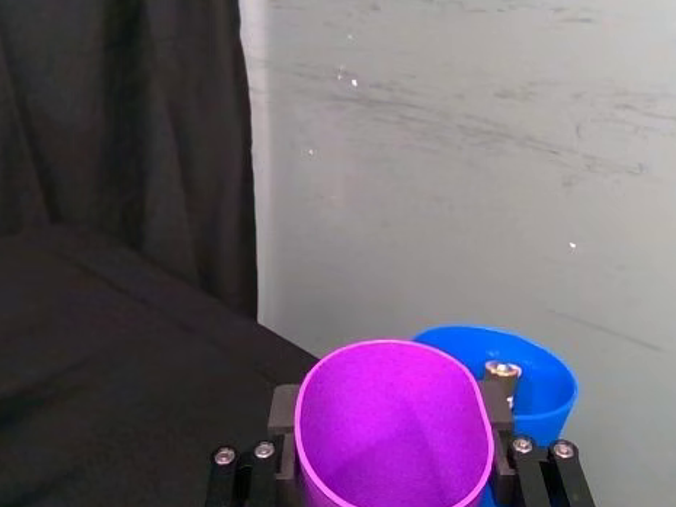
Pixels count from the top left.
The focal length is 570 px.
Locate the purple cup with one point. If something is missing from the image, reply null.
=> x=393, y=435
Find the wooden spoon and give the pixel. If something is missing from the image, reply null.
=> null
